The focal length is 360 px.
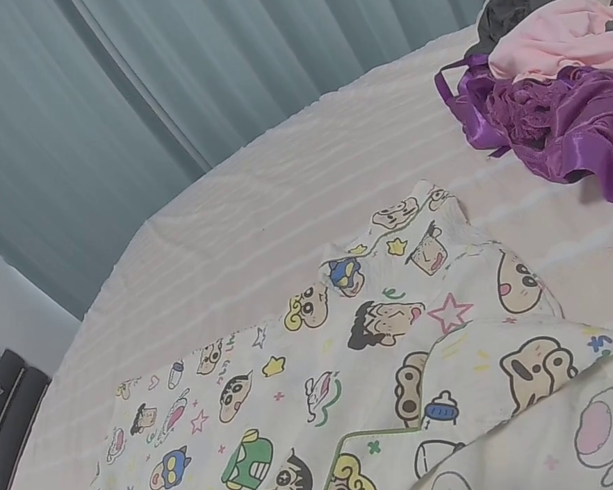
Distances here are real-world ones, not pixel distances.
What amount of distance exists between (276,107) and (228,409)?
143.8cm

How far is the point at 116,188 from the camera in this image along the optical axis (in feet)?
6.080

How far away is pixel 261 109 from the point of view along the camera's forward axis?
1.575 m

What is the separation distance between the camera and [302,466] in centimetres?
20.8

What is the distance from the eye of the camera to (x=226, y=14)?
1.373m

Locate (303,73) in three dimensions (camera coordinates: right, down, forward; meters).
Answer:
(-0.043, -0.692, 1.469)

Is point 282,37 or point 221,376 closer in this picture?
point 221,376

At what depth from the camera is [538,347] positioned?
0.496 feet

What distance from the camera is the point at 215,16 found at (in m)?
1.381

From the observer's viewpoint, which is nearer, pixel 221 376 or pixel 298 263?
pixel 221 376

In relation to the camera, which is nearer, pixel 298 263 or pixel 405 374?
pixel 405 374

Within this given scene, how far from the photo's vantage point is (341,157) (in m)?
0.625

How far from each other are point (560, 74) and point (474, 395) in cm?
32.4

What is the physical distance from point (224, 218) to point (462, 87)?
516mm

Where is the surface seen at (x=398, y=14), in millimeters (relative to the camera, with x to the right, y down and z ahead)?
(288, -905, 1287)

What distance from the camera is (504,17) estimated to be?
1.517 feet

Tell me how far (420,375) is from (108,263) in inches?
90.54

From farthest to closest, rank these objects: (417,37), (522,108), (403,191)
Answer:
(417,37), (403,191), (522,108)

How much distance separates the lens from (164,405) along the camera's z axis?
0.408 m

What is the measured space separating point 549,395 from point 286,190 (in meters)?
0.569

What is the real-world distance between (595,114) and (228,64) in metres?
1.514

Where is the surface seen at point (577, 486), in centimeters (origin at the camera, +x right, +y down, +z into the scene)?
(11.6, 10.8, 10.5)

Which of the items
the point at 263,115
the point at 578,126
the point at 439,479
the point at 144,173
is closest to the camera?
the point at 439,479
